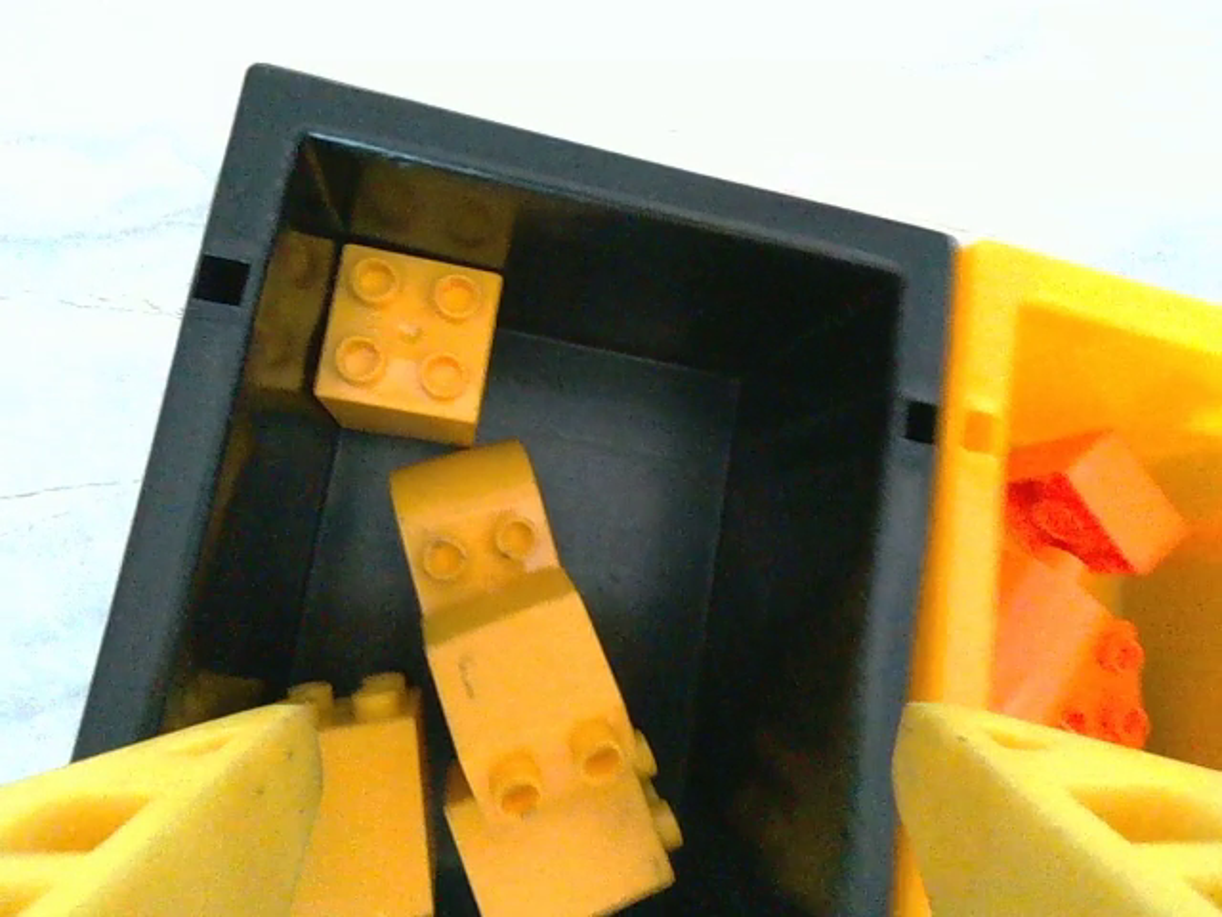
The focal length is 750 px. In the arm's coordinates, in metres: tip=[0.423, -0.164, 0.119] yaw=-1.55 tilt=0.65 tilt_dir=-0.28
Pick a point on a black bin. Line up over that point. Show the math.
Black bin: at (573, 182)
Spot straight below the gripper: (546, 688)
Offset right in the image ≈ -0.001 m
Offset up in the image ≈ 0.083 m
Image right, in the arm's axes = (cos(yaw), sin(yaw)) = (cos(-1.55), sin(-1.55)) = (0.021, -1.000)
Image up, in the arm's axes = (-sin(yaw), cos(yaw)) = (1.000, 0.021)
Move = offset right × image right + offset up × image up = -0.001 × (0.021, -1.000) + 0.083 × (1.000, 0.021) = (0.083, 0.003) m
Goal = tip + move = (0.423, -0.164) + (0.083, 0.003) = (0.506, -0.161) m
Length of the move = √(0.083² + 0.003²) = 0.083 m
Lined up before the move (within 0.02 m)? 0.083 ≥ 0.02, so no
